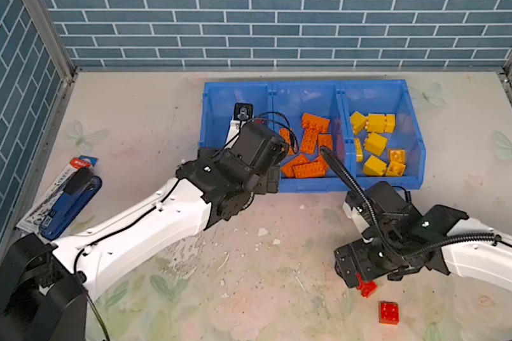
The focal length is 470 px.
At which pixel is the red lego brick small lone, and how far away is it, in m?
(389, 313), 0.832 m
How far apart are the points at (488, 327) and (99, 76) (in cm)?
106.4
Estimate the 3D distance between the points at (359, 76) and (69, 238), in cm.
95.0
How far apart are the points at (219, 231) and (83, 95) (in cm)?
52.4
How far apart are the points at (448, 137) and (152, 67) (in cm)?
78.8
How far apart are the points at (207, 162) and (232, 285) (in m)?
0.366
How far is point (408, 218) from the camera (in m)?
0.681
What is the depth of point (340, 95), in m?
1.046
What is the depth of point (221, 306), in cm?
86.3
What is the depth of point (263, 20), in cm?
115.5
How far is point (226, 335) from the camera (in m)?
0.831
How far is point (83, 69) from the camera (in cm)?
128.0
